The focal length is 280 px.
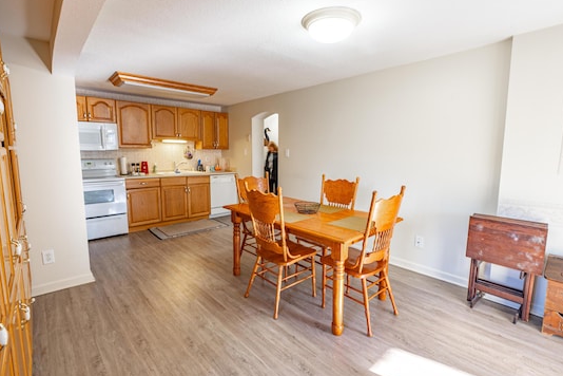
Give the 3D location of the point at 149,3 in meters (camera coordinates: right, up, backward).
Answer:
(-0.84, 1.17, -1.74)

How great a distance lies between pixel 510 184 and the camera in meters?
2.32

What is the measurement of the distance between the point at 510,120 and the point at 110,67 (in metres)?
3.96

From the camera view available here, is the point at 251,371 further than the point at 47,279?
No

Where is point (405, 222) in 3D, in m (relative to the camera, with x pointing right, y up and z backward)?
(1.40, -0.39, -3.13)

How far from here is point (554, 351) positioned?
6.15ft

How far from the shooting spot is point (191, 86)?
389 cm

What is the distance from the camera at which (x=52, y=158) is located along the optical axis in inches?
99.2

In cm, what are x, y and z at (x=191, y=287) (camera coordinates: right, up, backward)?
(-88, -97, -271)

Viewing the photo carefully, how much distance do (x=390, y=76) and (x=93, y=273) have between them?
12.8ft

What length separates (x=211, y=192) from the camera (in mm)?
5332

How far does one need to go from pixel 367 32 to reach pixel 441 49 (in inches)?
34.8

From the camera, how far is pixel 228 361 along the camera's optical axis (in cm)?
179

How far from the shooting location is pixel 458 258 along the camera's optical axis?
2.74 meters

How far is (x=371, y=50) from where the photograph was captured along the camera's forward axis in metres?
2.52

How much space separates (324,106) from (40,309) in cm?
368

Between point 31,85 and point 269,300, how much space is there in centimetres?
277

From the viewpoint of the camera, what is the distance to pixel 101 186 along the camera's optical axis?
13.3ft

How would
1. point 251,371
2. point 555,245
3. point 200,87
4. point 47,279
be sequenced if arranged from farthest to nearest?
point 200,87, point 47,279, point 555,245, point 251,371

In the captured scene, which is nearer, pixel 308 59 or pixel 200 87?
pixel 308 59

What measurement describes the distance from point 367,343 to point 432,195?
169 centimetres

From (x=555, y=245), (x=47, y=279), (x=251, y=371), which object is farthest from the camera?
(x=47, y=279)
